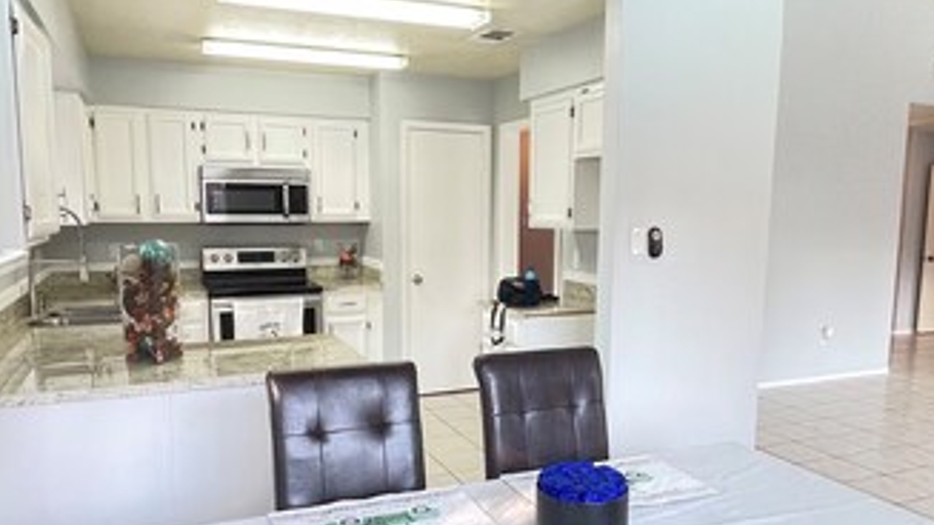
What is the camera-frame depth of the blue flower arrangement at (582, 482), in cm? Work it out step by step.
Edges: (536, 481), (628, 485)
Physical size across the view ≈ 18.1 cm
Apparent size = √((628 − 536)² + (485 − 481)²) = 92 px
Focal length ≈ 760 px
Distance from the camera = focal length × physical size / apparent size = 760 × 18.1 / 92 = 149.5 cm
